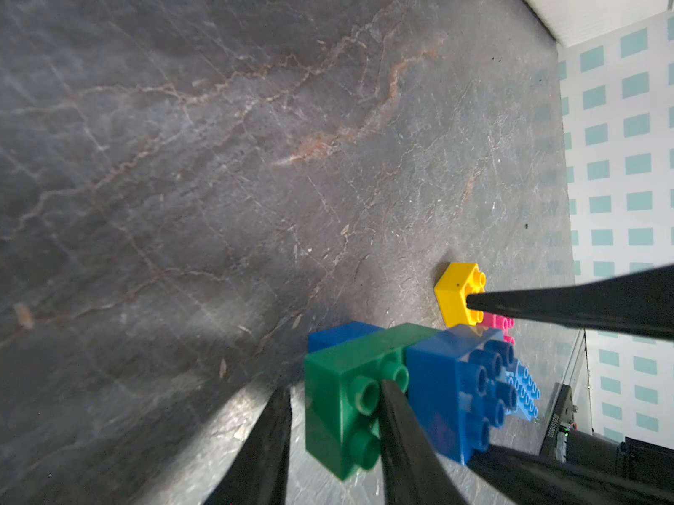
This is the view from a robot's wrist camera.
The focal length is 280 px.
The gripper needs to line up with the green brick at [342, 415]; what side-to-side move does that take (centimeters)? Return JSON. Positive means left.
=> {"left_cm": -0.4}
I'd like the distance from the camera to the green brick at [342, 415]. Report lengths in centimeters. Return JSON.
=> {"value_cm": 8.5}
